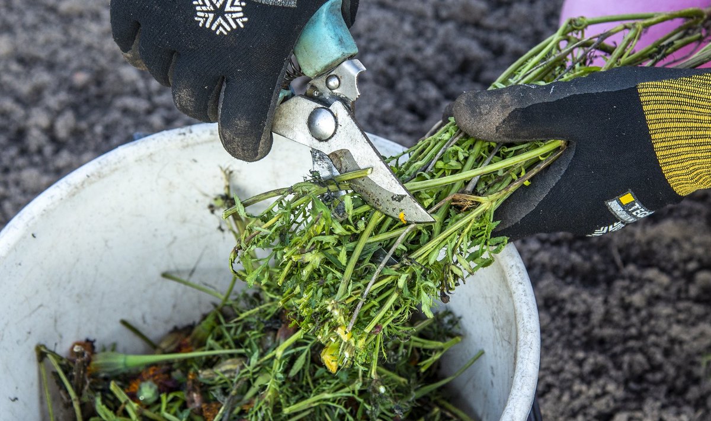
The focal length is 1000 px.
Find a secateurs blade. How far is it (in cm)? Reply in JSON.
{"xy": [345, 139], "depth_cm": 46.5}
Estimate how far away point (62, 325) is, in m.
0.55
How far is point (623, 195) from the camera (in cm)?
50.4
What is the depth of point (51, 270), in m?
0.53
